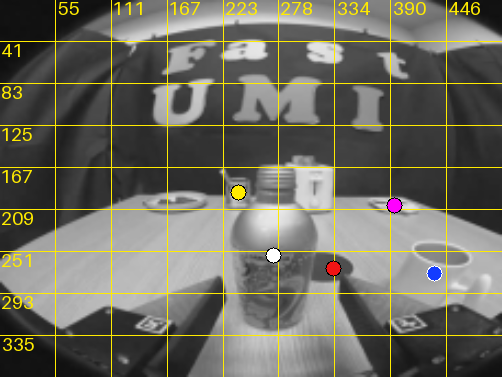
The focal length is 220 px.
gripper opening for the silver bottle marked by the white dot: 6.5 cm.
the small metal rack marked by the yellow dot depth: 64.9 cm.
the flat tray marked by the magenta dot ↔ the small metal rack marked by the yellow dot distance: 51.5 cm.
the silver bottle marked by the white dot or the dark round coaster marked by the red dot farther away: The dark round coaster.
